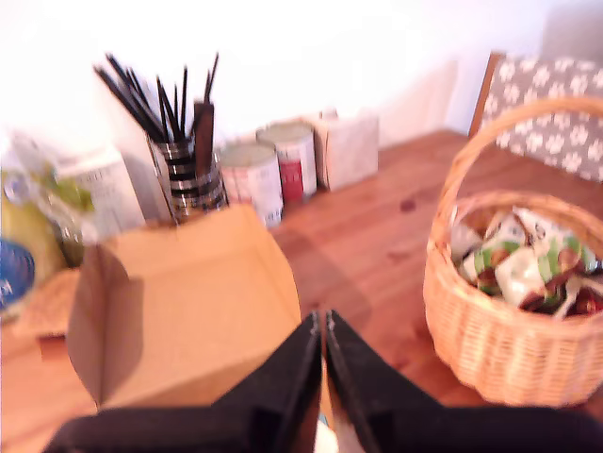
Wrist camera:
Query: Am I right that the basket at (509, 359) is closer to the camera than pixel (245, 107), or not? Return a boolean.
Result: true
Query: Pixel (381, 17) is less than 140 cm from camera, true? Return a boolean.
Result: true
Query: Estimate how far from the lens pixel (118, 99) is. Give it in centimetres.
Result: Looking through the camera, pixel (118, 99) is about 57.3 cm away.
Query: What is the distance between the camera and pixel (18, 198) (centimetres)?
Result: Relative to the camera, pixel (18, 198) sits at a depth of 49.6 cm.
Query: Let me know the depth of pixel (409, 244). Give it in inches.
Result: Pixel (409, 244) appears at a camera distance of 24.6 in.
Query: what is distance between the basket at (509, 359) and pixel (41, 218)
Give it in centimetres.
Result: A string stretched from the basket at (509, 359) to pixel (41, 218) would measure 53.8 cm.
